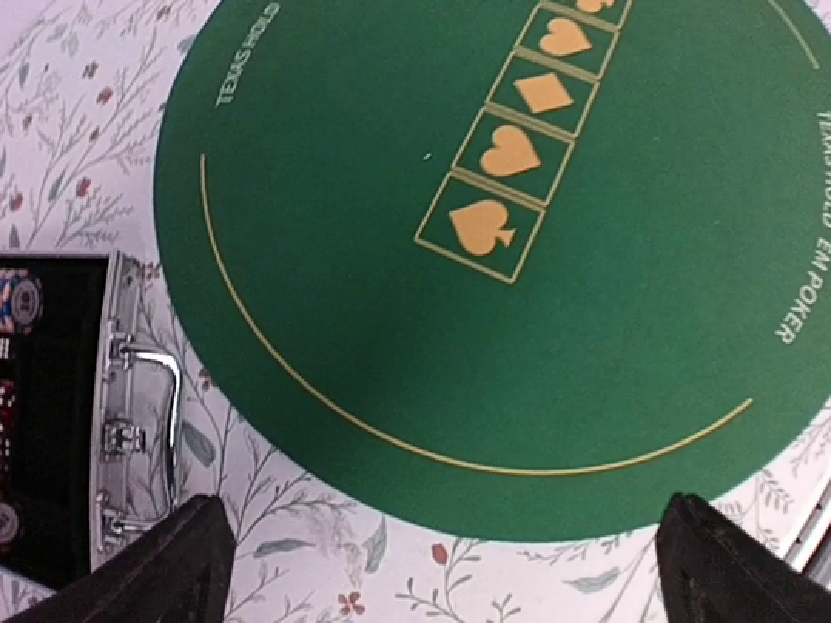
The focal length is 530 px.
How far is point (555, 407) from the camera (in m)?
0.243
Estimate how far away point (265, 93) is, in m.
0.303
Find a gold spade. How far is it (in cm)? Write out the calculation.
Position in the image: (480, 224)
Edge pixels: (458, 237), (508, 216)
Size in the image = √((508 − 458)² + (237 − 216)²) = 54 px
True size ≈ 2.8 cm
Depth = focal length × true size / size in the image = 530 × 2.8 / 54 = 27.5 cm
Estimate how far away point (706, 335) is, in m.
0.247
